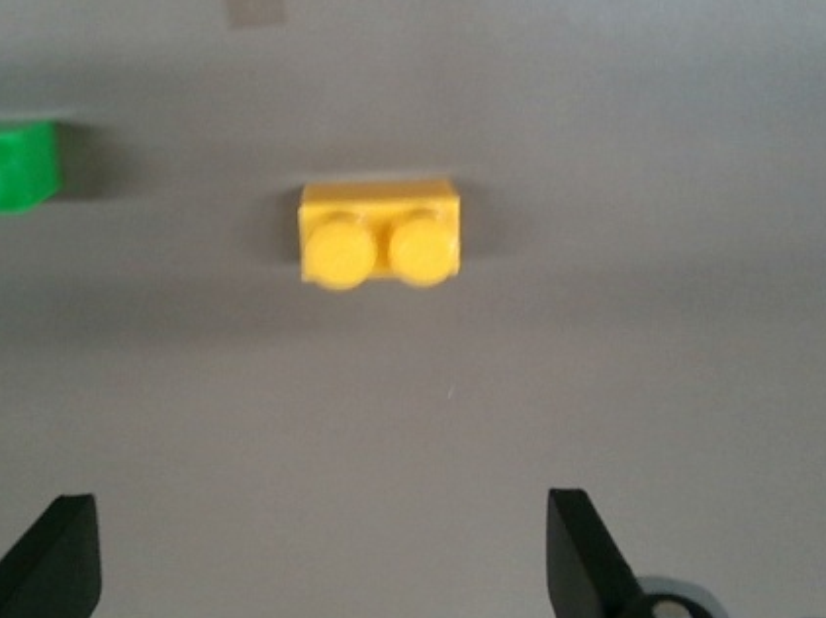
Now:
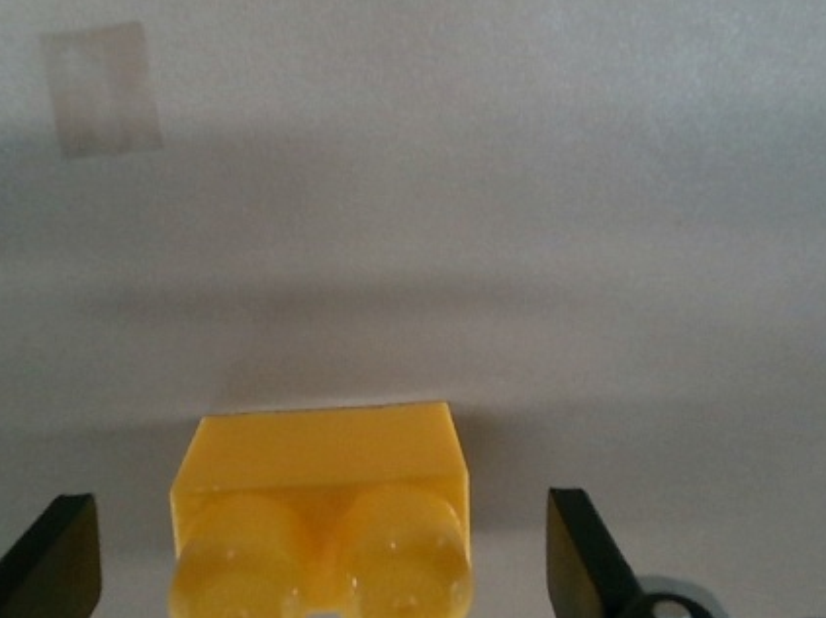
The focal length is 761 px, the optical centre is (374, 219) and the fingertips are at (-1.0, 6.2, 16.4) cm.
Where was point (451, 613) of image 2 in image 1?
[448, 257]
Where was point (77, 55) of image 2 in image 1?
out of view
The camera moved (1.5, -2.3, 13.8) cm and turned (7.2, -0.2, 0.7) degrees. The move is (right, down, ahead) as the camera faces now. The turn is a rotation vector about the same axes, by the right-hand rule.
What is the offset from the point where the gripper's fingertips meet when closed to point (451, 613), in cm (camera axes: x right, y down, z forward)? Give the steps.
Match in image 1: (448, 257)
Lens distortion: small
Corrected for the turn = (448, 257) rotated by (-7.2, 0.2, -0.7) degrees = (453, 353)
Disparity in y = 353 - 613 = -260 px
Pixels from centre = 353 - 219 = 134 px
Depth = (focal length × move down - pixels from centre × move ahead) / disparity = (761 × (-2.3) - 134 × 13.8) / (-260) = (-1750.3 - 1849.2) / (-260) = -3599.5 / (-260) = 13.8 cm
Right of the camera = (x - centre x) × depth / focal length = (451 - 374) × 13.8 / 761 = 1.4 cm
Down from the camera = (y - centre y) × depth / focal length = (613 - 219) × 13.8 / 761 = 7.1 cm
Offset = (right, down, depth) - fingertips = (1.4, 7.1, 13.8) - (-1.0, 6.2, 16.4) = (2.4, 0.9, -2.6) cm
Between the fingers? maybe
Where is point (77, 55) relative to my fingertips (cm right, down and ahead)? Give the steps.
Match in image 1: out of view, so can't triangulate
Depth by eye ≈ 17.7 cm
Right of the camera = (x - centre x) × depth / focal length = (77 - 374) × 17.7 / 761 = -6.9 cm
Down from the camera = (y - centre y) × depth / focal length = (55 - 219) × 17.7 / 761 = -3.8 cm
Offset = (right, down, depth) - fingertips = (-6.9, -3.8, 17.7) - (-1.0, 6.2, 16.4) = (-5.9, -10.0, 1.3) cm
Between the fingers? no
